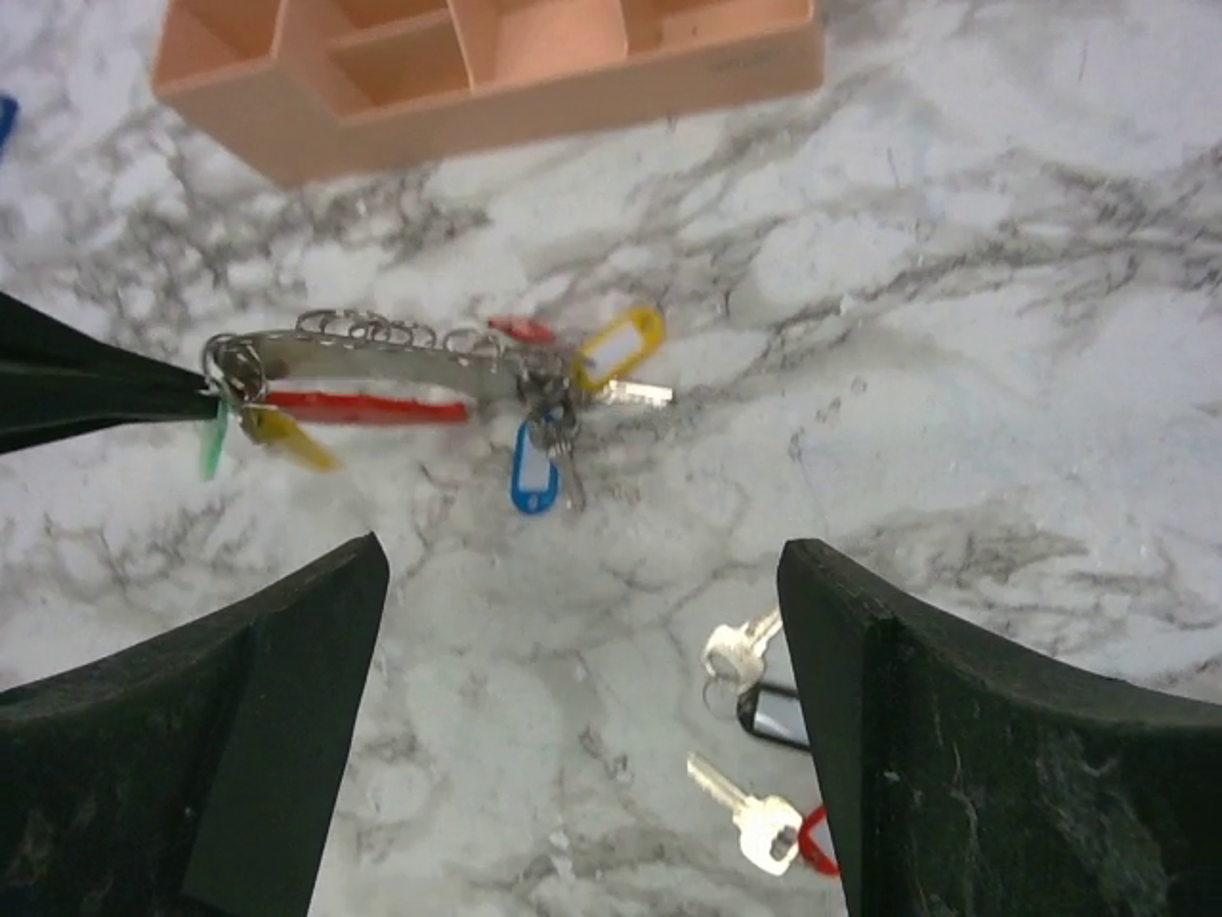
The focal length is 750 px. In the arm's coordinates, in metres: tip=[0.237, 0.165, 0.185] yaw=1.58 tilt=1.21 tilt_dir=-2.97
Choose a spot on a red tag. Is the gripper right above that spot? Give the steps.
Red tag: pixel (816, 849)
Going straight down, the gripper lands at: (753, 620)
Error right in the picture: about 0.018 m
Error up in the picture: about -0.083 m
Picture right, in the arm's axes = (cos(yaw), sin(yaw)) = (cos(1.58), sin(1.58)) = (-0.009, 1.000)
Picture up, in the arm's axes = (-sin(yaw), cos(yaw)) = (-1.000, -0.009)
Move = error right * picture right + error up * picture up = 0.018 * (-0.009, 1.000) + (-0.083) * (-1.000, -0.009) = (0.083, 0.019) m
Target = tip + move = (0.237, 0.165) + (0.083, 0.019) = (0.320, 0.184) m
Distance to move = sqrt(0.083^2 + 0.019^2) = 0.085 m
Lined up (within 0.02 m)? 0.085 >= 0.02, so no
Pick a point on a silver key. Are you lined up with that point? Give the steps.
Silver key: pixel (732, 658)
Going straight down, the gripper lands at: (753, 620)
Error right in the picture: about -0.009 m
Error up in the picture: about -0.015 m
Picture right, in the arm's axes = (cos(yaw), sin(yaw)) = (cos(1.58), sin(1.58)) = (-0.009, 1.000)
Picture up, in the arm's axes = (-sin(yaw), cos(yaw)) = (-1.000, -0.009)
Move = error right * picture right + error up * picture up = -0.009 * (-0.009, 1.000) + (-0.015) * (-1.000, -0.009) = (0.015, -0.009) m
Target = tip + move = (0.237, 0.165) + (0.015, -0.009) = (0.252, 0.156) m
Distance to move = sqrt(0.015^2 + (-0.009)^2) = 0.017 m
Lined up (within 0.02 m)? 0.017 < 0.02, so yes
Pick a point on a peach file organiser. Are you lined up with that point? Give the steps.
Peach file organiser: pixel (312, 86)
Going straight down, the gripper lands at: (753, 620)
Error right in the picture: about -0.189 m
Error up in the picture: about 0.262 m
Picture right, in the arm's axes = (cos(yaw), sin(yaw)) = (cos(1.58), sin(1.58)) = (-0.009, 1.000)
Picture up, in the arm's axes = (-sin(yaw), cos(yaw)) = (-1.000, -0.009)
Move = error right * picture right + error up * picture up = -0.189 * (-0.009, 1.000) + 0.262 * (-1.000, -0.009) = (-0.260, -0.191) m
Target = tip + move = (0.237, 0.165) + (-0.260, -0.191) = (-0.023, -0.026) m
Distance to move = sqrt((-0.260)^2 + (-0.191)^2) = 0.323 m
Lined up (within 0.02 m)? 0.323 >= 0.02, so no
